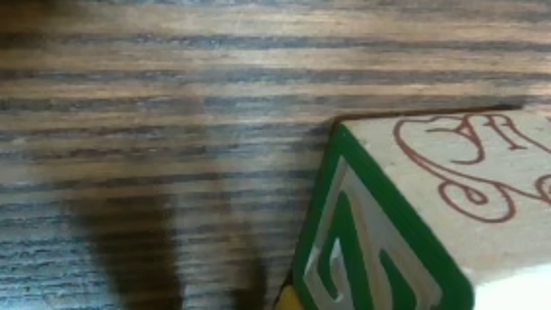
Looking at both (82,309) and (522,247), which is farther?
(82,309)

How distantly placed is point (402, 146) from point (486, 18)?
1.9cm

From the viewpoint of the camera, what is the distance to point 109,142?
70mm

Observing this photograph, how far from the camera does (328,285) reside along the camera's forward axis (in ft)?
0.279

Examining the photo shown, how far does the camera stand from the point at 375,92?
8.1cm

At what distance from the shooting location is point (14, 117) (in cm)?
6.4

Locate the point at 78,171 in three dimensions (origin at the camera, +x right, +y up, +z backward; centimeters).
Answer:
(-2.3, -0.2, -7.1)

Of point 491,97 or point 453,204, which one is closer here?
point 453,204

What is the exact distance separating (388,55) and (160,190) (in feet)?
0.106

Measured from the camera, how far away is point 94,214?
76mm

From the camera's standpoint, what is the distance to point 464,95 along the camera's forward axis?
0.087 metres

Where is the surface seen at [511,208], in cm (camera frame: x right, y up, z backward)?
(2.5, -0.6, -7.0)

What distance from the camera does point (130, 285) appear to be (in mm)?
86

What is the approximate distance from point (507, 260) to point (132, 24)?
43mm

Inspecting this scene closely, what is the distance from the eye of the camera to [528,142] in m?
0.083

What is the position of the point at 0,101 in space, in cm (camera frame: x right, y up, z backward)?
(-2.8, 0.6, -6.2)

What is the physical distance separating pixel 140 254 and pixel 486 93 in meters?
0.051

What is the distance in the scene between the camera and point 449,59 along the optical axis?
82mm

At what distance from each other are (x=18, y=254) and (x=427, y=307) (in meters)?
0.048

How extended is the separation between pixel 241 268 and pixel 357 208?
0.023m
